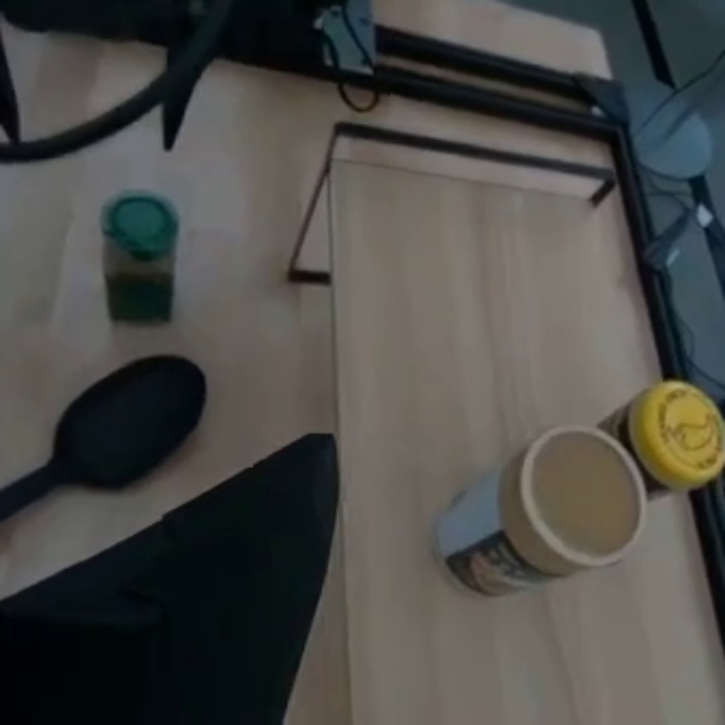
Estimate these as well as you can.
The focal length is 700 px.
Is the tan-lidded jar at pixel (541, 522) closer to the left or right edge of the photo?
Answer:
right
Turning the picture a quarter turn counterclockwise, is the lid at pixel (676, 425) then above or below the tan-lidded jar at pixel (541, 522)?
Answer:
above
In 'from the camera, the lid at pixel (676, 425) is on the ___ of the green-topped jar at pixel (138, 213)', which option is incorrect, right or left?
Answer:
left
